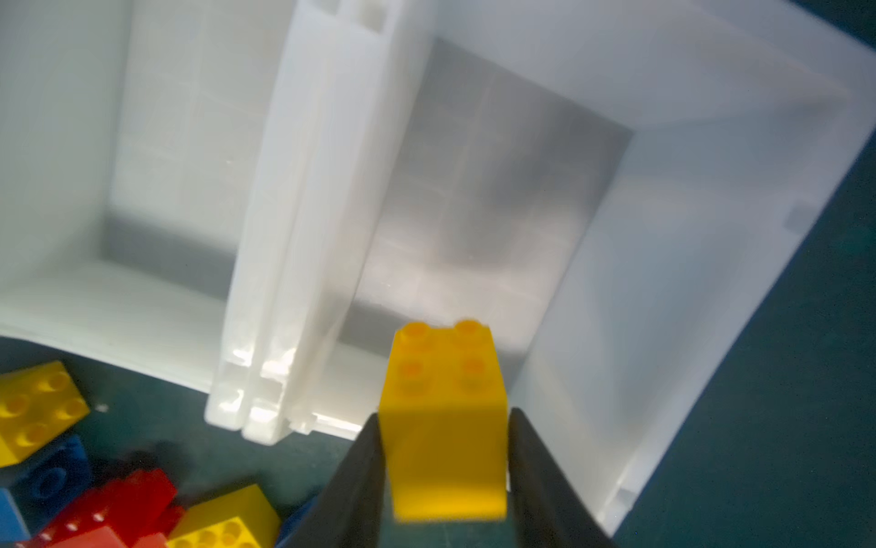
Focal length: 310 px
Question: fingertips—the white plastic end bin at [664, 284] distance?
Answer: Approximately 0.09 m

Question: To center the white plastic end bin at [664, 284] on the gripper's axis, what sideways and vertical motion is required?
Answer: 0.07 m right and 0.04 m up

